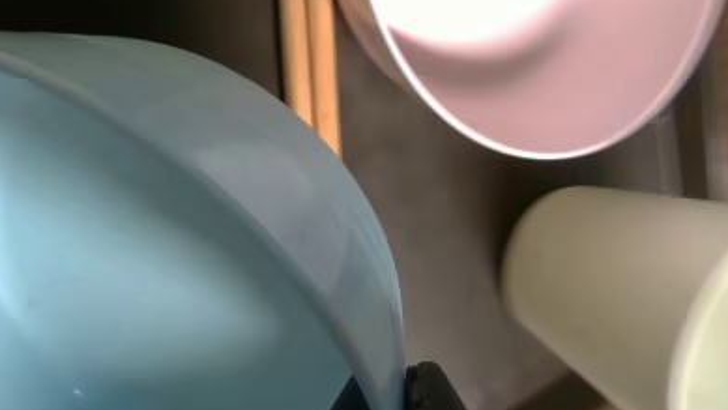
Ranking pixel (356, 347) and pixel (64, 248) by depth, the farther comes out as pixel (64, 248).
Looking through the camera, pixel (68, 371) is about 14.4 cm away.
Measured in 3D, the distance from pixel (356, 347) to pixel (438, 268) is 13.8 cm.
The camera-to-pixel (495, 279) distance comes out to 22.2 cm.
